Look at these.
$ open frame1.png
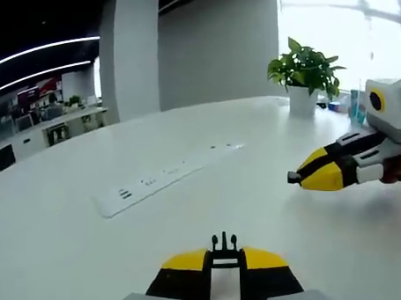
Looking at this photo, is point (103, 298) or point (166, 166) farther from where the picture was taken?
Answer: point (166, 166)
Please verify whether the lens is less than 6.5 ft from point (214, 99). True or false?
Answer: False.
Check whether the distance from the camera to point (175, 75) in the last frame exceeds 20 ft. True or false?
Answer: False.
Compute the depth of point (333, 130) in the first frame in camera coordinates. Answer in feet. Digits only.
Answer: 1.6
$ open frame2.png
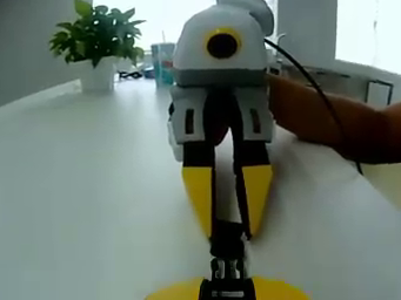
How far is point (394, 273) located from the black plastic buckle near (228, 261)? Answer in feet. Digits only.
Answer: 0.4
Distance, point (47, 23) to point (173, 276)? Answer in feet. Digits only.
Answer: 9.1
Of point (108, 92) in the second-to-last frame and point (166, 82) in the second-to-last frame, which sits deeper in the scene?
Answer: point (166, 82) in the second-to-last frame
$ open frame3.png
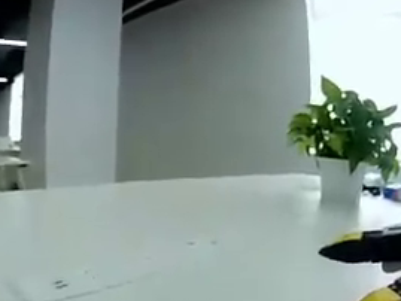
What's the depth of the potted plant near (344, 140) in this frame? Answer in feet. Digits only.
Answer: 2.6
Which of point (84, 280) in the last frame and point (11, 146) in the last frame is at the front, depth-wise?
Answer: point (84, 280) in the last frame
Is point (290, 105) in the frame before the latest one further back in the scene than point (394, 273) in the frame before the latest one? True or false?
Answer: True.
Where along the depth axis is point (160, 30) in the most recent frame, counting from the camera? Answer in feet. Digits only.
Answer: 11.2
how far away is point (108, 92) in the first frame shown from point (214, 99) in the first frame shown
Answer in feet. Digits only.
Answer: 5.3
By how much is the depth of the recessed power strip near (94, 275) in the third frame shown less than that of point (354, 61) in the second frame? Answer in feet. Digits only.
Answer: 5.9
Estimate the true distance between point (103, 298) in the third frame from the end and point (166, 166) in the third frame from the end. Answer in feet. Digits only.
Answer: 0.8
